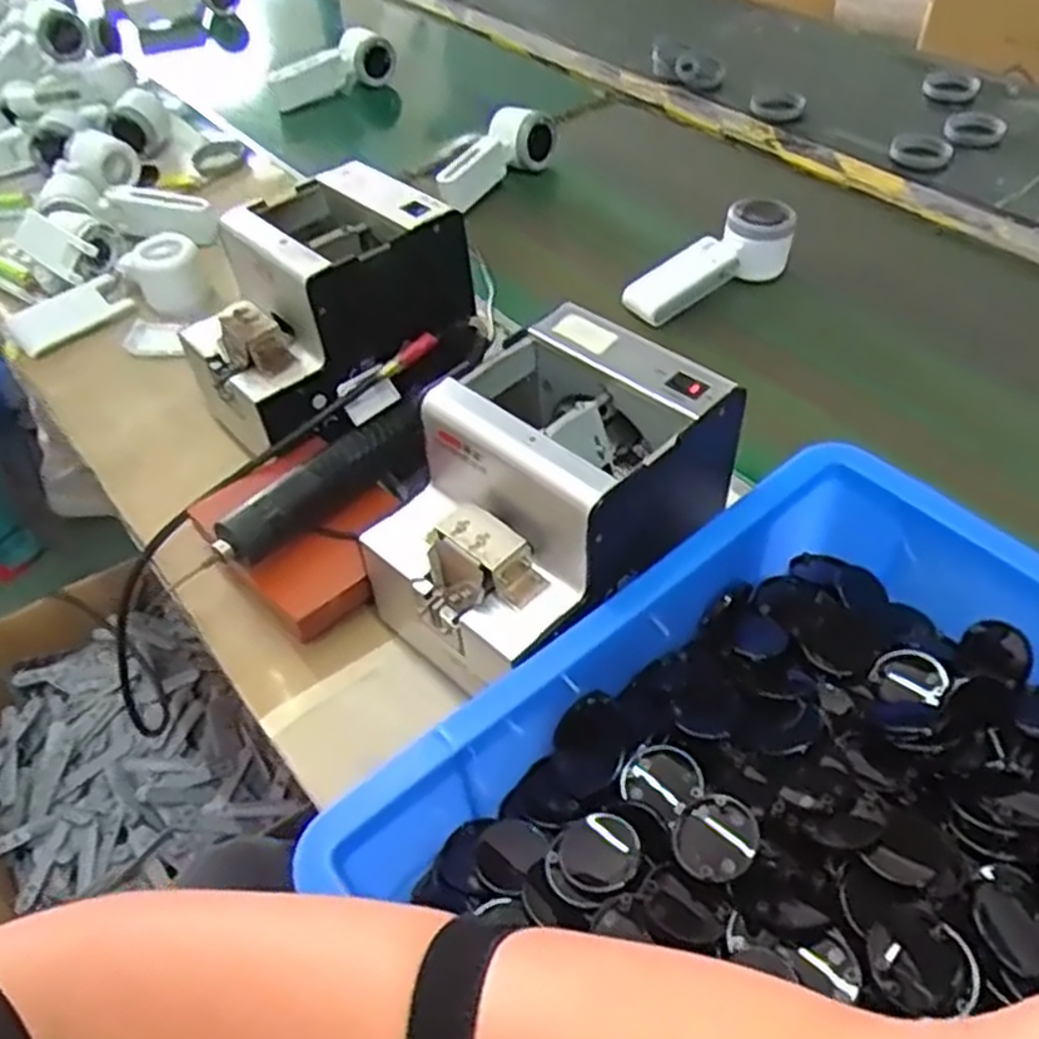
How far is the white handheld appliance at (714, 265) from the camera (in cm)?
75.1
